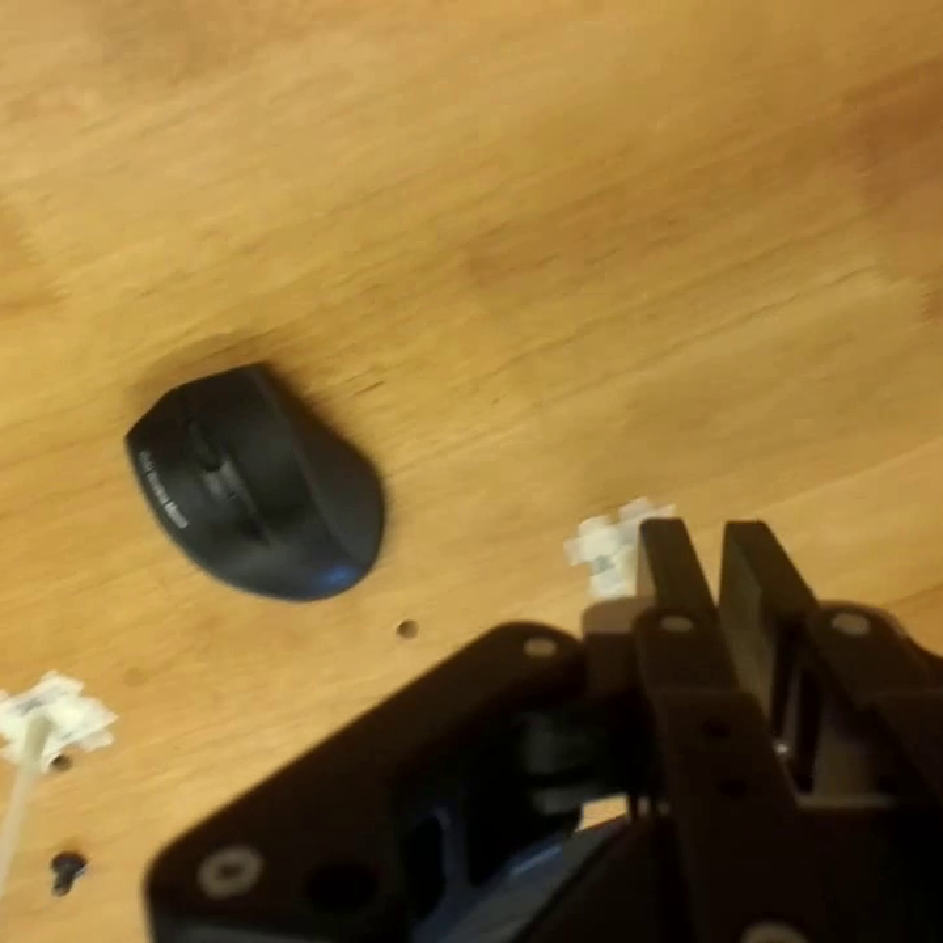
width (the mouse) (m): 0.07
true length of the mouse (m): 0.10
